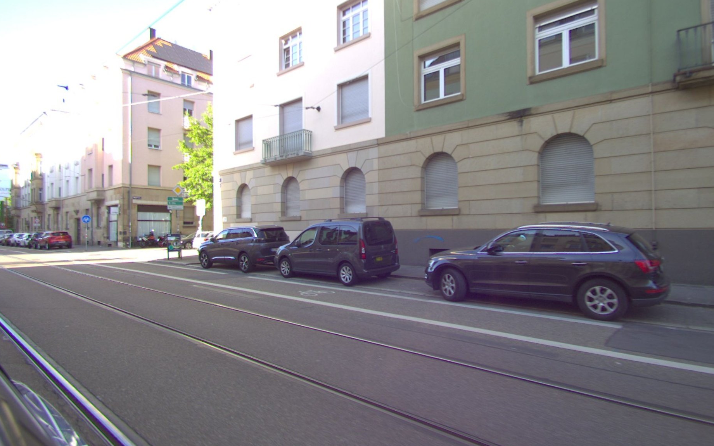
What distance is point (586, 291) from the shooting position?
6.80 meters

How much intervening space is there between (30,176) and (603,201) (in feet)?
222

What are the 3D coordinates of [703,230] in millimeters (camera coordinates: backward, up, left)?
(-8769, -159, -7830)

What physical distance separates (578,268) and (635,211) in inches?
167

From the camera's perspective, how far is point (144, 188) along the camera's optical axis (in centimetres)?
3400

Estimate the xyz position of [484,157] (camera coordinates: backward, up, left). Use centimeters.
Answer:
(-1208, 199, -399)

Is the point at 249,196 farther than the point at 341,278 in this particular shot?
Yes

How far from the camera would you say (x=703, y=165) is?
8.77m

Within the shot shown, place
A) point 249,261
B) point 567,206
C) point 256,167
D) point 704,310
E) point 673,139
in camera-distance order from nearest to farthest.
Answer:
point 704,310 → point 673,139 → point 567,206 → point 249,261 → point 256,167

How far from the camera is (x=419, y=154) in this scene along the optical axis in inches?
537

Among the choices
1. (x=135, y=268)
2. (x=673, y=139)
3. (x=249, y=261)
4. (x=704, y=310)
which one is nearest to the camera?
(x=704, y=310)

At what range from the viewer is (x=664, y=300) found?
20.5 ft

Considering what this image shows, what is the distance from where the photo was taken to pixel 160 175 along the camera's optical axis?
35061 mm

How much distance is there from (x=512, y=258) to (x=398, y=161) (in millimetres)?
7369

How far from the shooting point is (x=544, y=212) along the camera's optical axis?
10957 millimetres

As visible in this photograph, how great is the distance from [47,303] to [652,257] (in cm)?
1122

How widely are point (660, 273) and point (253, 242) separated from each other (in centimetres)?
1123

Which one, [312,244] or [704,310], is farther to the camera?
[312,244]

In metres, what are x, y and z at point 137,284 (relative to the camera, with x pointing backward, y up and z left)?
(-10.59, -1.62, 6.02)

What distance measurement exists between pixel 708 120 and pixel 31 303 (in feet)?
49.1

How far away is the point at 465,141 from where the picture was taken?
40.9ft

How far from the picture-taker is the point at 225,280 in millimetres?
11487

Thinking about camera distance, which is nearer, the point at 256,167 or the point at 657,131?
the point at 657,131
